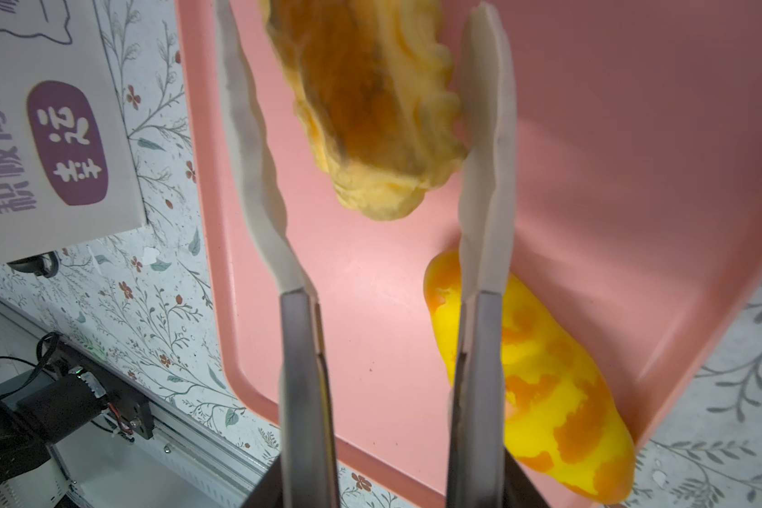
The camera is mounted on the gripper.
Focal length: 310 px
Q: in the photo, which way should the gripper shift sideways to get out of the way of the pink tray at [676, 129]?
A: left
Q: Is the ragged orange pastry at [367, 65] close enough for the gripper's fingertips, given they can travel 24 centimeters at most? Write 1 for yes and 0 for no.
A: 1
